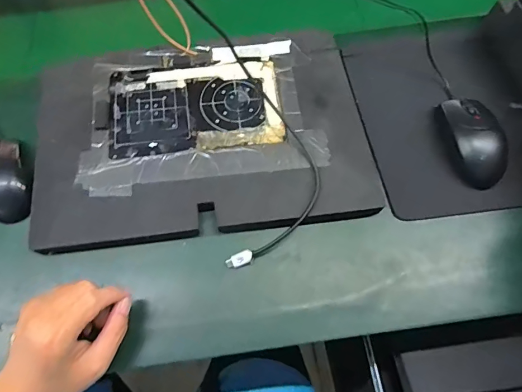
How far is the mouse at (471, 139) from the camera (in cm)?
47.4
